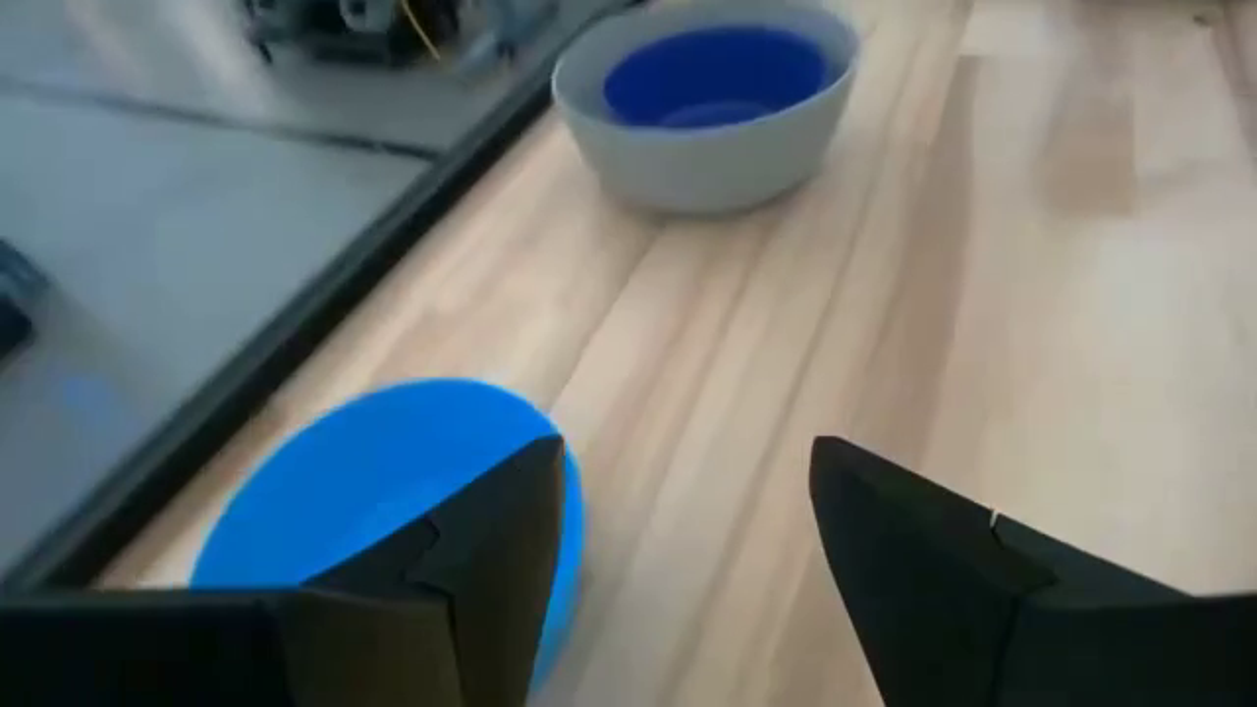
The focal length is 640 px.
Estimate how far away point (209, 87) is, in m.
2.86
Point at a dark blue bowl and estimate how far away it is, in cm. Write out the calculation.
Pixel: (717, 73)
Opposite edges: (603, 94), (828, 59)
Apparent size = √((828 − 603)² + (94 − 59)²) = 228 px
Real size ≈ 12.3 cm
Distance = focal length × real size / apparent size = 640 × 12.3 / 228 = 34.5 cm
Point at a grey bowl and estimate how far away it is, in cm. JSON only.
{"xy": [692, 167], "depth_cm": 30.3}
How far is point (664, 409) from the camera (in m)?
0.26
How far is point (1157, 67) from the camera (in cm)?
36.9
